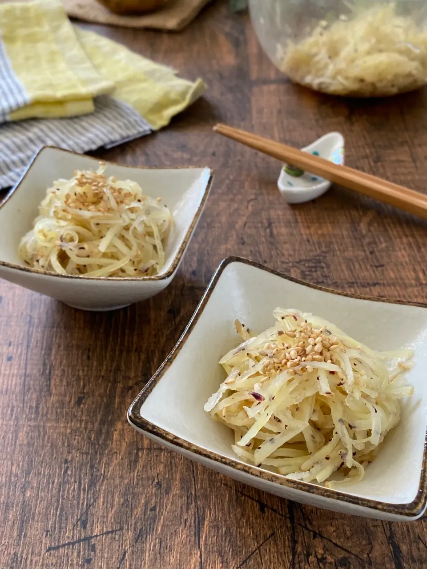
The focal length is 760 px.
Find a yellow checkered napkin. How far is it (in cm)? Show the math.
Position in the image: (140, 80)
Edge pixels: (75, 30), (185, 107)
Span in pixels = √((185 − 75)² + (107 − 30)²) = 134 px
True span ≈ 8.9 cm
Depth = focal length × true span / span in pixels = 760 × 8.9 / 134 = 50.5 cm
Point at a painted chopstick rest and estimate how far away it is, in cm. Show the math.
Position in the image: (306, 181)
Edge pixels: (285, 201), (341, 134)
Span in pixels = √((341 − 285)² + (201 − 134)²) = 87 px
True span ≈ 4.9 cm
Depth = focal length × true span / span in pixels = 760 × 4.9 / 87 = 42.8 cm
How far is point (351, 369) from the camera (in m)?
0.302
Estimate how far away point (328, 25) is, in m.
0.473
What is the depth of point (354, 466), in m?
0.298
